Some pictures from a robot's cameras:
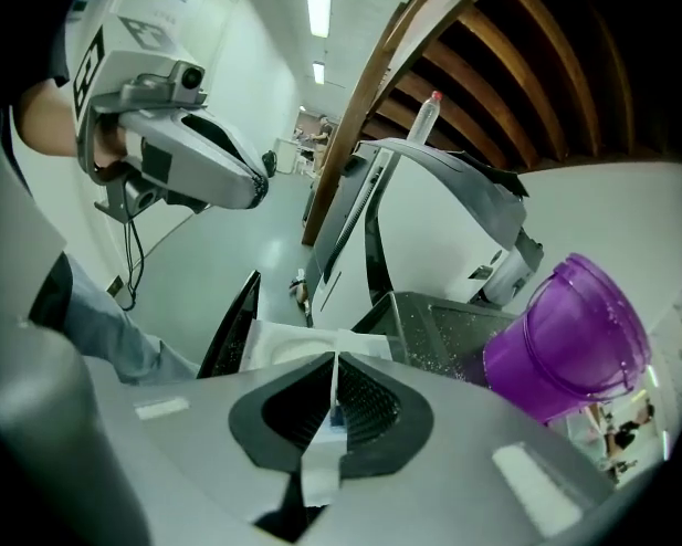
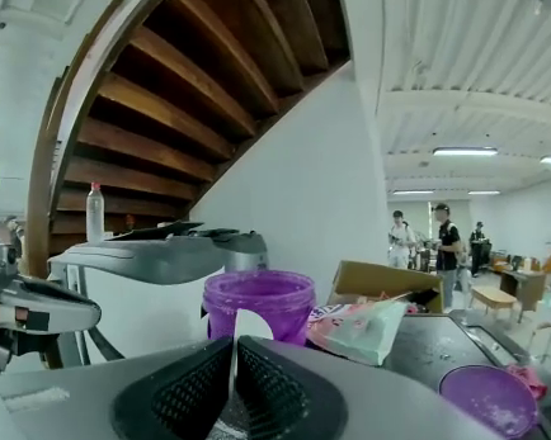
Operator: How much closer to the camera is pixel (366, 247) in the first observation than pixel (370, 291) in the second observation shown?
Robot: 45.2 cm.
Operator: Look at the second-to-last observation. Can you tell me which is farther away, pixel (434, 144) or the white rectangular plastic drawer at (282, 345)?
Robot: Pixel (434, 144).
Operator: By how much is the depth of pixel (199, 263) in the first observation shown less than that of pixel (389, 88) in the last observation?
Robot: 60.0 cm.
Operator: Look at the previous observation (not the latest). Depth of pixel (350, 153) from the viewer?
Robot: 112.7 cm.
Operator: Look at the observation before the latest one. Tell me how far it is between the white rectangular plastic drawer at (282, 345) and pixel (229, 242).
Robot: 166.8 cm.
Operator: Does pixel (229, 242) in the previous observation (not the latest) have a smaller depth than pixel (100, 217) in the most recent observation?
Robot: No.
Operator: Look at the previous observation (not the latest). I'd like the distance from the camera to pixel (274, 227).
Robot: 182.5 cm.
